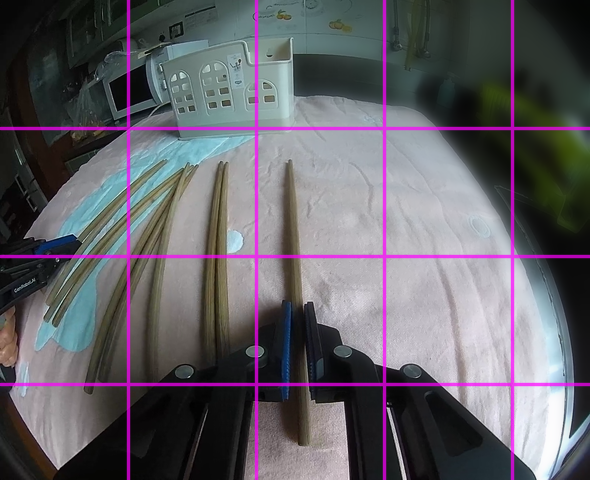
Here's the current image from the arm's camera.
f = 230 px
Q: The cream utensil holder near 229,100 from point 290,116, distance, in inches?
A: 3.6
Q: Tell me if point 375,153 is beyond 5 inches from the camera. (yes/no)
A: yes
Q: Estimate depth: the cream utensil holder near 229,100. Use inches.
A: 10.1
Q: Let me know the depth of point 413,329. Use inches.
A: 4.7
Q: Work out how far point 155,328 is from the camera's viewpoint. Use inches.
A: 4.8
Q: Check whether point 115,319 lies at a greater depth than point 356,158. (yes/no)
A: no
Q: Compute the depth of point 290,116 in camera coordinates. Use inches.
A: 11.2
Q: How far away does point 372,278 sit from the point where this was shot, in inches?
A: 5.6
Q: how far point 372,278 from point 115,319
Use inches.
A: 7.3
